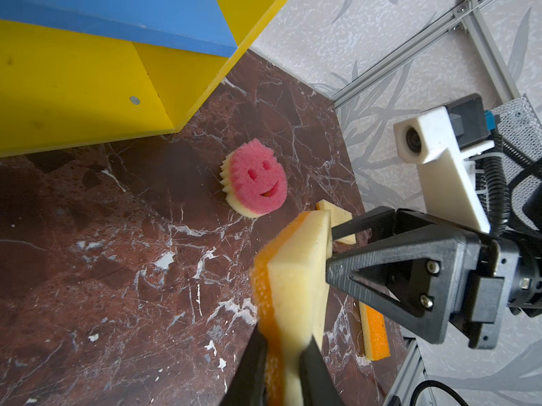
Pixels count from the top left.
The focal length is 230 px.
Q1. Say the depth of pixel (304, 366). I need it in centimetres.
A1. About 6.7 cm.

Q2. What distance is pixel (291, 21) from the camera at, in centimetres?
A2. Pixel (291, 21) sits about 48.9 cm away.

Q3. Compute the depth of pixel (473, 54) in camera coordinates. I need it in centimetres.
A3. Estimated at 52.9 cm.

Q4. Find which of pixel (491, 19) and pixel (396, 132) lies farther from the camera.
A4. Pixel (491, 19).

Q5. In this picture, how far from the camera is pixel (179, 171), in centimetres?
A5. About 28.8 cm.

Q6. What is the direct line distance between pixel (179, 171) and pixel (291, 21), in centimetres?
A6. approx 41.7 cm

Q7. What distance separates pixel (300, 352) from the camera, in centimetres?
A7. Maybe 7.3 cm.

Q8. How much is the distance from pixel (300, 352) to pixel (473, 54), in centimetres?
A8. Just about 76.8 cm.

